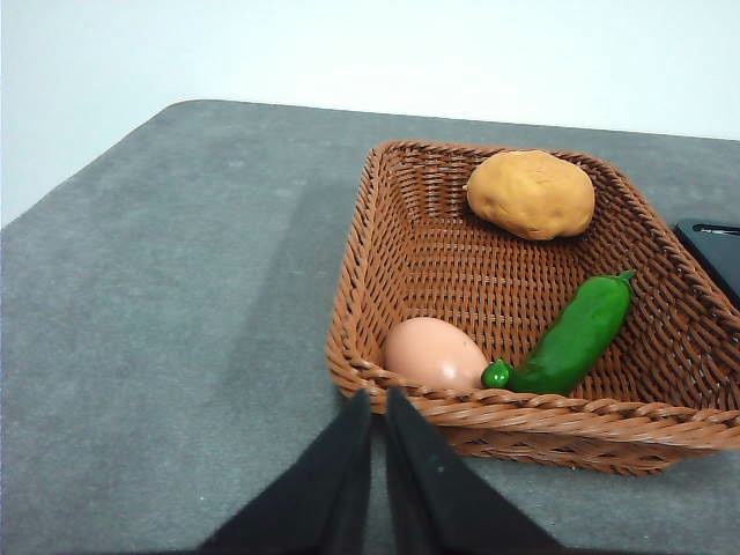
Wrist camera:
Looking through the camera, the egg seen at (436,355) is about 24 cm away.
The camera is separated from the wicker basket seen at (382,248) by 32 cm.
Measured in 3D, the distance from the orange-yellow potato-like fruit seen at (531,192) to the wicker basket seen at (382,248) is 12 cm.
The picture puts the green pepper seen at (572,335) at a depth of 27 cm.
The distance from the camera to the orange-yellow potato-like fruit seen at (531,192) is 37 cm.
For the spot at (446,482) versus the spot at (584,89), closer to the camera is the spot at (446,482).
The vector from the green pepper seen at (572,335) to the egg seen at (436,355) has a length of 8 cm.
